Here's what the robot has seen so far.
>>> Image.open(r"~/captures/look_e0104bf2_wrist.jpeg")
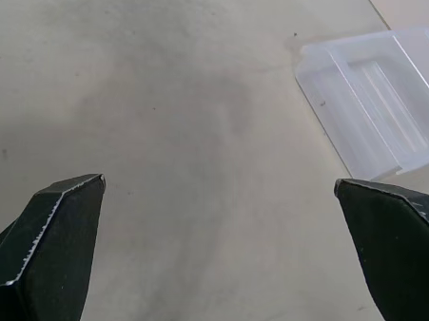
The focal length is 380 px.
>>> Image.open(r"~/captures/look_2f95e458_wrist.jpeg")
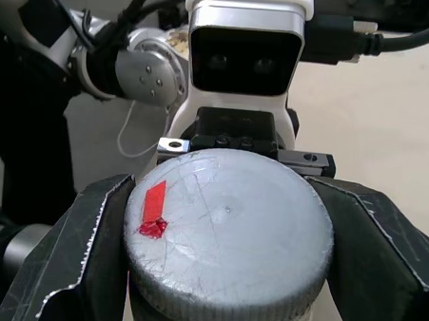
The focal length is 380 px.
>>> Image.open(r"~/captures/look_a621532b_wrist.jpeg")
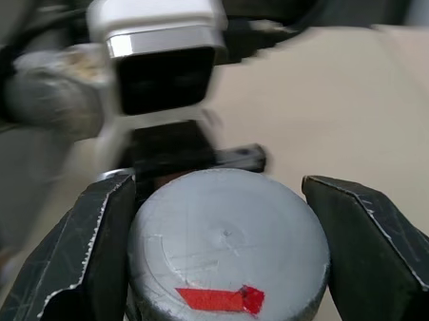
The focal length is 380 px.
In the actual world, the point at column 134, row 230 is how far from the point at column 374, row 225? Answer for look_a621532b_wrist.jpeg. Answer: Straight line: 5.0 cm.
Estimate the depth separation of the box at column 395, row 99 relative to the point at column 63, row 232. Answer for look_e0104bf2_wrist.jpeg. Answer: Just about 23.6 cm.
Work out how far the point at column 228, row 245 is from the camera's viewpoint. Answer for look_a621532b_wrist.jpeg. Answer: The point at column 228, row 245 sits about 8.2 cm away.
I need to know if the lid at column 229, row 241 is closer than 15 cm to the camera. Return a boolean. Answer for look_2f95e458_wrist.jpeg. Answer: True
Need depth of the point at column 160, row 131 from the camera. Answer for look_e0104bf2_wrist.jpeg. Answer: 22.7 cm from the camera.
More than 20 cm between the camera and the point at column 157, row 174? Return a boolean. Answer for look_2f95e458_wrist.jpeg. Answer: False
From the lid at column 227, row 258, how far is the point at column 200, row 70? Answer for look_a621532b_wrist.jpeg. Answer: Looks like 8.8 cm.
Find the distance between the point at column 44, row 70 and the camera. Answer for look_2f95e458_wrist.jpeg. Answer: Close to 31.8 cm.
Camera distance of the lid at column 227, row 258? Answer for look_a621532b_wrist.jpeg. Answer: 7.9 cm.
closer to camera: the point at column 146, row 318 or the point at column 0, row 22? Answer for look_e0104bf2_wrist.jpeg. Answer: The point at column 146, row 318 is the nearer one.
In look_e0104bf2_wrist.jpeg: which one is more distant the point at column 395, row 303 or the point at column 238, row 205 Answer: I'd go with the point at column 238, row 205.
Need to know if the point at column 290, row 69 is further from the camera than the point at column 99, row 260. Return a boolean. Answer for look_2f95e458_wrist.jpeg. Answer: True
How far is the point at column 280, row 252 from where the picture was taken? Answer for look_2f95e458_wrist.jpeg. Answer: The camera is 7.7 cm from the point at column 280, row 252.
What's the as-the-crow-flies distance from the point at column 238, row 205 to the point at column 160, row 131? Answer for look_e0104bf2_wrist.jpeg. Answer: Roughly 6.5 cm.
